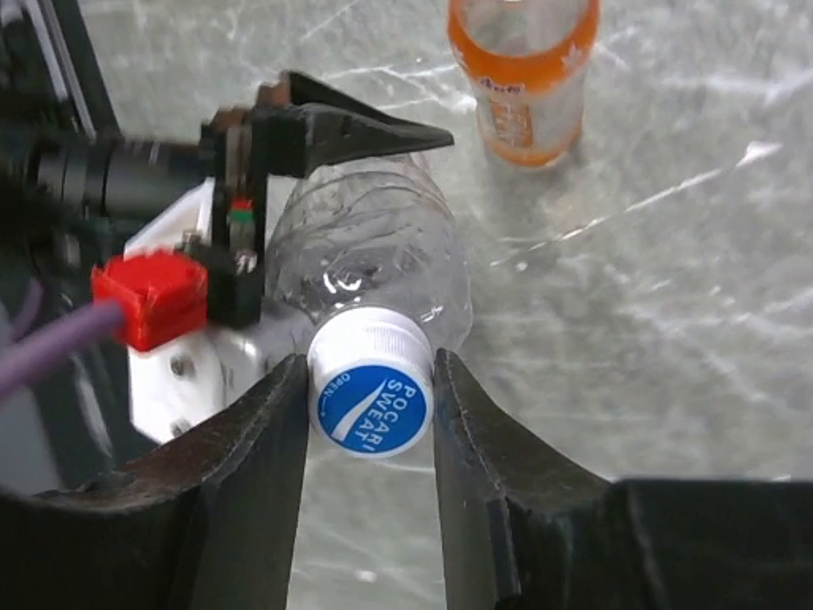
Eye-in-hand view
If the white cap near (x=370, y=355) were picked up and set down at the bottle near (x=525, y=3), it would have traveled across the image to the right.
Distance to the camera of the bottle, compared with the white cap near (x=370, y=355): farther.
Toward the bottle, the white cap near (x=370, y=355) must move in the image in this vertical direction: up.
